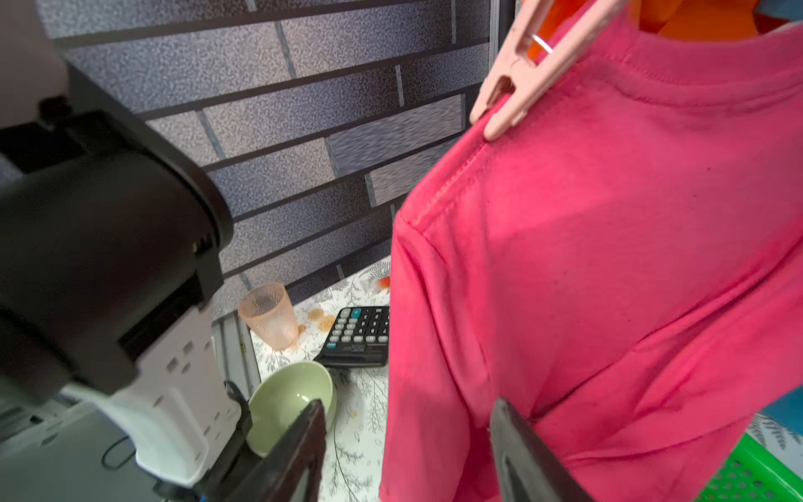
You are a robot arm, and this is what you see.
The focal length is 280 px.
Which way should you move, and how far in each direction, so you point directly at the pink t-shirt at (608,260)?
5.2 in to the right, 0.0 in up.

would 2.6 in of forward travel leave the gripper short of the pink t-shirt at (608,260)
Yep.

